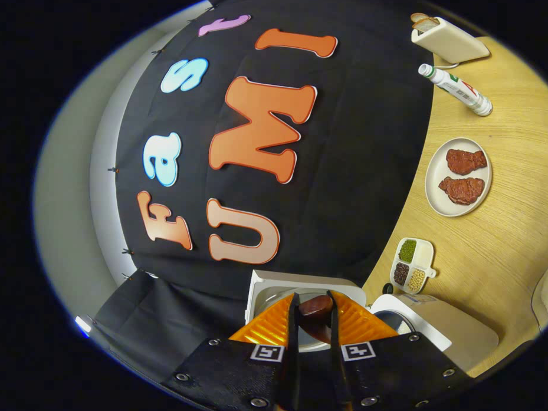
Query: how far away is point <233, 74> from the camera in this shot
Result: 0.52 metres.
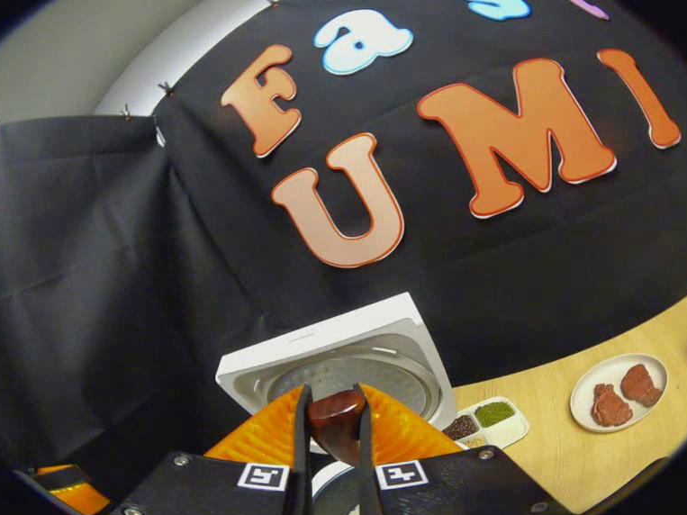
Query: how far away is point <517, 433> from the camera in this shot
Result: 0.35 metres.
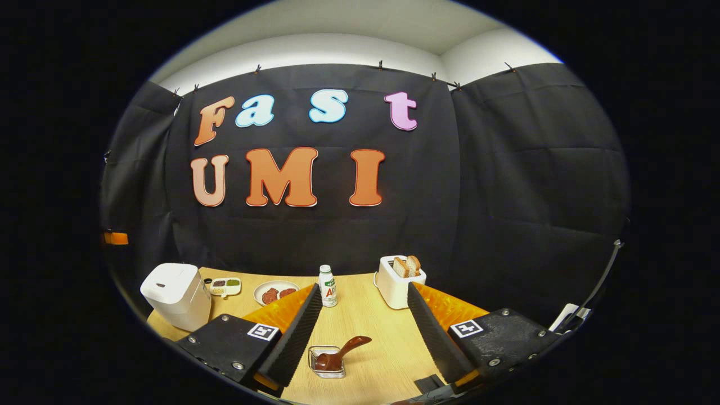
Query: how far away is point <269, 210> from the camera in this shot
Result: 0.82 metres.
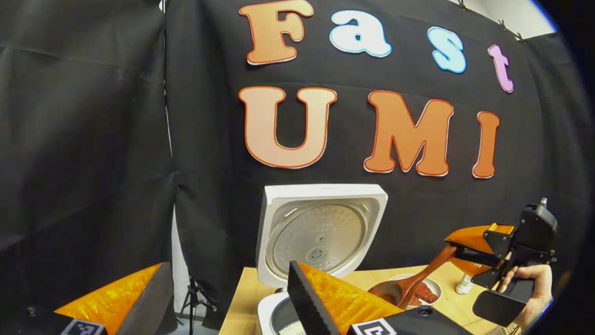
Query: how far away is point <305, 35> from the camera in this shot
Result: 0.81 metres.
